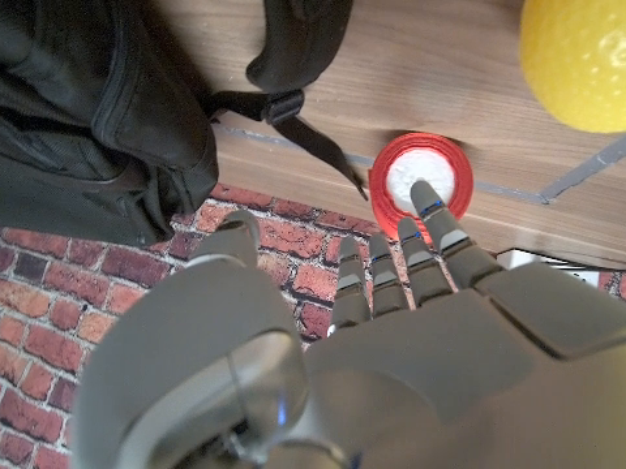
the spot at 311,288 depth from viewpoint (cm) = 58
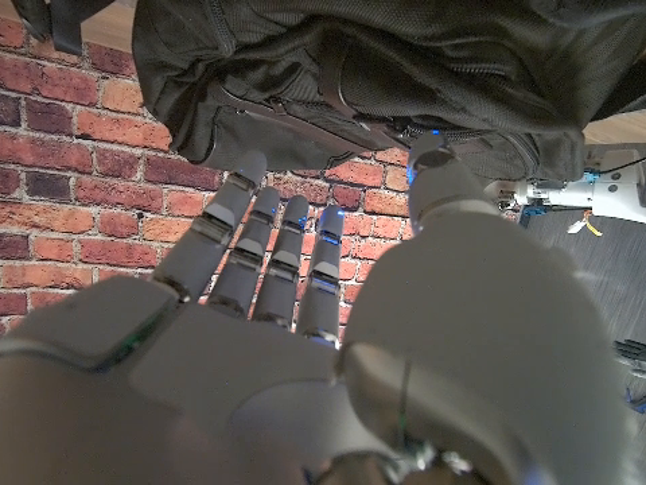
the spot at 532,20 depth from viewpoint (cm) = 14
